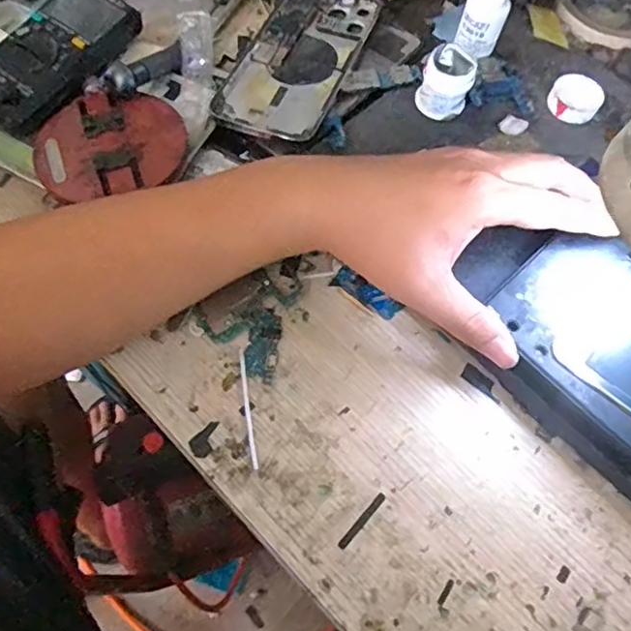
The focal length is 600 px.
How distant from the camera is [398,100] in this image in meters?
0.418

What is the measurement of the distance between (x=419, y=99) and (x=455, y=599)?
0.310 metres

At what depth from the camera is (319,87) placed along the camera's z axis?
41.4cm

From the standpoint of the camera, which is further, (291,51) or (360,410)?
(291,51)

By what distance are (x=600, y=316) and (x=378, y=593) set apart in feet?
0.636

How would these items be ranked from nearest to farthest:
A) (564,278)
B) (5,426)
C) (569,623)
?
(569,623)
(564,278)
(5,426)

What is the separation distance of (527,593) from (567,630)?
0.94 inches

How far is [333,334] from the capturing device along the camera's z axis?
1.227 feet

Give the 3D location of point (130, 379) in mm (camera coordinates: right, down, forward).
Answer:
(-110, 38, 356)

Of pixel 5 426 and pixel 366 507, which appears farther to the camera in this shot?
pixel 5 426

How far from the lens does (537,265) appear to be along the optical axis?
358 millimetres

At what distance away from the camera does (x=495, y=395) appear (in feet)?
1.198

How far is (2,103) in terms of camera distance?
383 mm

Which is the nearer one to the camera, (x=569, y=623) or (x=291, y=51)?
(x=569, y=623)

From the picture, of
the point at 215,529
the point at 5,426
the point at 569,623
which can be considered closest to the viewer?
the point at 569,623

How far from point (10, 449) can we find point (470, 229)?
18.14 inches

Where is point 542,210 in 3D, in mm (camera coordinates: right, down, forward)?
(125, -59, 333)

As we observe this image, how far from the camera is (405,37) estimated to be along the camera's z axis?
0.446 meters

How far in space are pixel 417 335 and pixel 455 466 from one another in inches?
3.17

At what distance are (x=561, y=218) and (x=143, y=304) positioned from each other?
0.240m

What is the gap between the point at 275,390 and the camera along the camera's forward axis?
35.7cm

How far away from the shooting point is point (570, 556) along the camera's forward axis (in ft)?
1.089

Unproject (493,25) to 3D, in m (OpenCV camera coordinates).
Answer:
(0.124, -0.203, 0.413)
